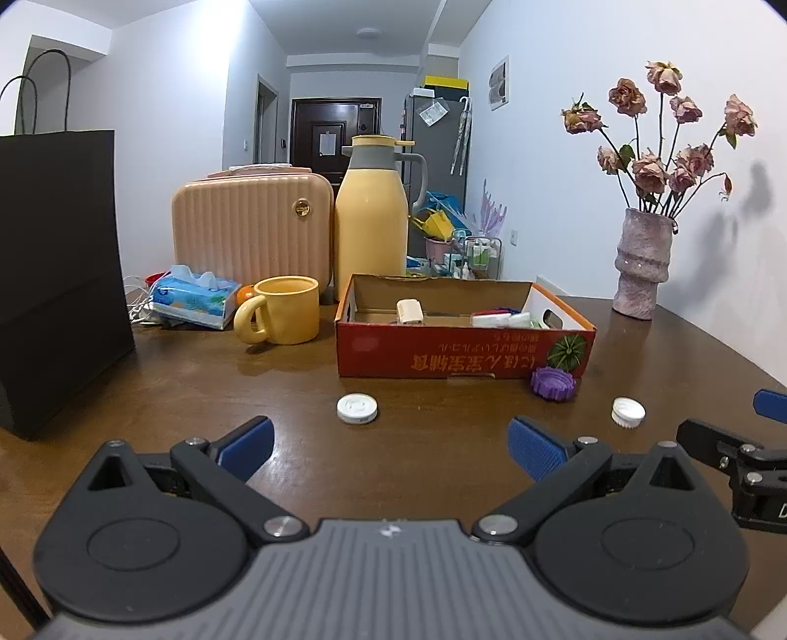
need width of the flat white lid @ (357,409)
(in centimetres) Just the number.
4.1
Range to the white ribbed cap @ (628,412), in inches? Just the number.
13.5
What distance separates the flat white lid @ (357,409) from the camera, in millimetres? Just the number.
359
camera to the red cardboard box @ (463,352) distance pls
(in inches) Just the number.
16.6
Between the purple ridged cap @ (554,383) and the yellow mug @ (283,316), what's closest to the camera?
purple ridged cap
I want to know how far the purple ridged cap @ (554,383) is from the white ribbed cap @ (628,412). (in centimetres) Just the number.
9.9
